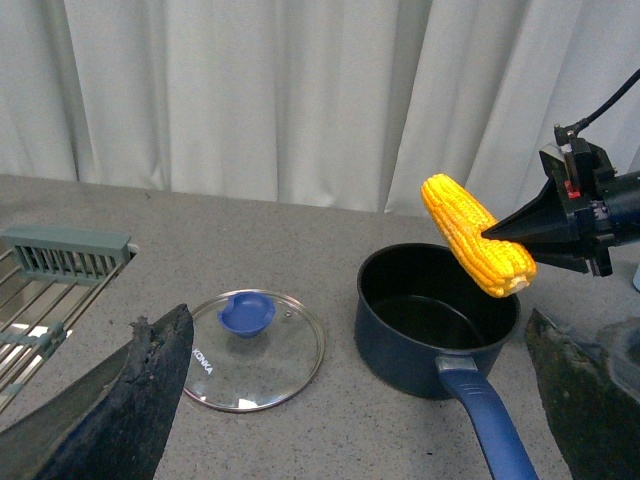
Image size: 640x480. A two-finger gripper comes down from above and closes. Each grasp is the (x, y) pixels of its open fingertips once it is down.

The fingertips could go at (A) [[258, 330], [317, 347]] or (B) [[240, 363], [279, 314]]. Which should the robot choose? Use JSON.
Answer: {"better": "B", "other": "finger_hits_object"}

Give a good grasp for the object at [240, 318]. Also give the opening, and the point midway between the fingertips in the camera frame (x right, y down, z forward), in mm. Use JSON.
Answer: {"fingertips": [[209, 335], [285, 328]], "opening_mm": 81, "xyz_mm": [-78, 93, 432]}

